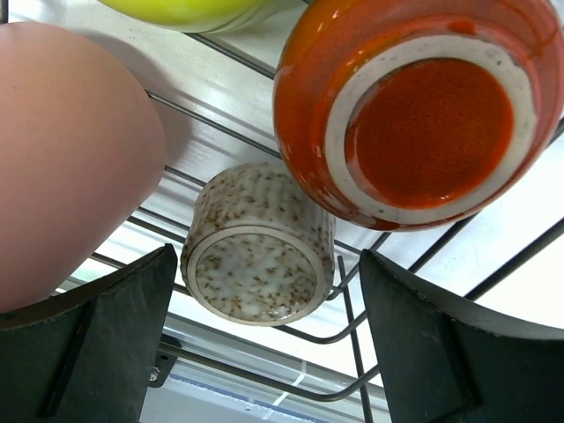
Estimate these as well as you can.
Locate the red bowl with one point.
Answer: (423,115)
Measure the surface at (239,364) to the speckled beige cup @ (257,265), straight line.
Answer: about 0.197 m
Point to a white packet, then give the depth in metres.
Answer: I don't see any white packet in this image.
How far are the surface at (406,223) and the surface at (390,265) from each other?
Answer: about 0.023 m
